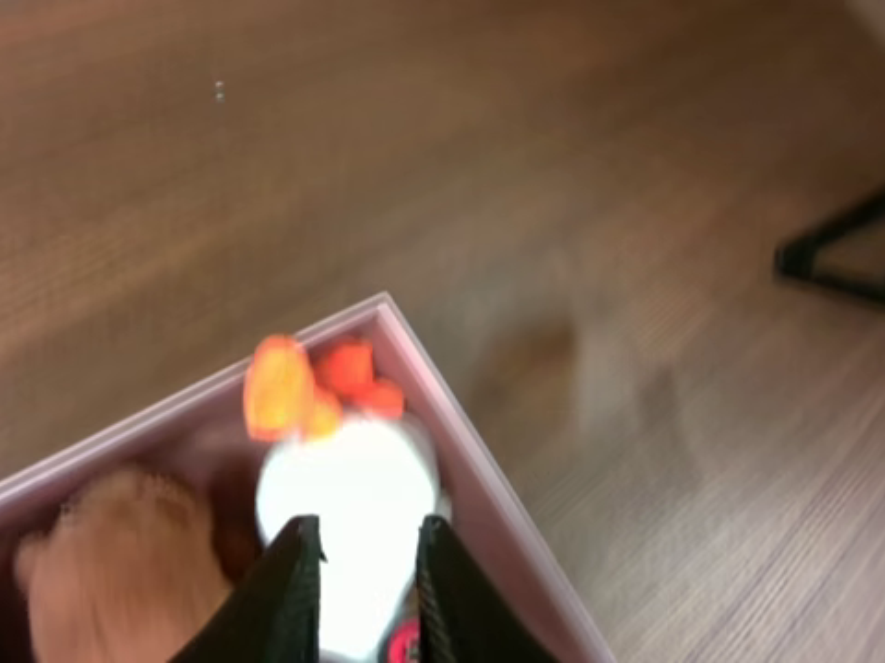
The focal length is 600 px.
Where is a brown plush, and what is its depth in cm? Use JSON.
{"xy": [124, 586], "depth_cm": 18.6}
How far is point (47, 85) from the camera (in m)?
0.323
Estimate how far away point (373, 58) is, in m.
0.390
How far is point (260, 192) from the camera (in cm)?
33.7
